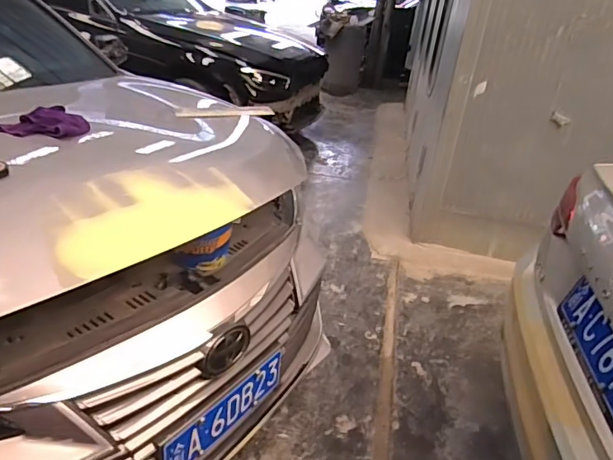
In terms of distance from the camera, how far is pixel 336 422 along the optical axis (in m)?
1.881

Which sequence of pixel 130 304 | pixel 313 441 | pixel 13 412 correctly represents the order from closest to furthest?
pixel 13 412 → pixel 130 304 → pixel 313 441

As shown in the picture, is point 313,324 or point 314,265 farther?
point 313,324

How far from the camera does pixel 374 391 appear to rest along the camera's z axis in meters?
2.030

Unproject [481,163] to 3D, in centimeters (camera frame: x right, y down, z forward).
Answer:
(94.3, -36.1, 269.3)

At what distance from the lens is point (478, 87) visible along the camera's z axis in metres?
2.517

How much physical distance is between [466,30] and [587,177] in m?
1.189

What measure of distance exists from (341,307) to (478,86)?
1.309 m

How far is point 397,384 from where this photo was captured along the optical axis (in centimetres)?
206.3

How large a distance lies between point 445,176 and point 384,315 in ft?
2.910

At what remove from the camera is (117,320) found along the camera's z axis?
111.2 cm

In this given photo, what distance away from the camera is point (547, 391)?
4.024ft

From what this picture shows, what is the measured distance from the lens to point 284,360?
4.972 feet

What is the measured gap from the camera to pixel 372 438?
1827 mm

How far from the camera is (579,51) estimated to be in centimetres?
232.5

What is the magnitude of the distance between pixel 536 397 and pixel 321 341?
32.45 inches

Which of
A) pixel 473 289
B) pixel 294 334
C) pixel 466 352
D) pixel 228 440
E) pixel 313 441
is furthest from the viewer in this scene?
pixel 473 289

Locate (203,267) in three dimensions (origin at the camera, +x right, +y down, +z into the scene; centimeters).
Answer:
(-27.4, 9.8, 131.9)

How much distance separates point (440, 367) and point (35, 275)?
68.65 inches

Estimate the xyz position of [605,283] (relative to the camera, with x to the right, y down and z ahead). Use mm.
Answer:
(681, 122, 1140)

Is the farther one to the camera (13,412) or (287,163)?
(287,163)

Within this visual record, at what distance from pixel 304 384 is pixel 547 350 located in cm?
100.5

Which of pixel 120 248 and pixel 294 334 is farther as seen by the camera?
pixel 294 334
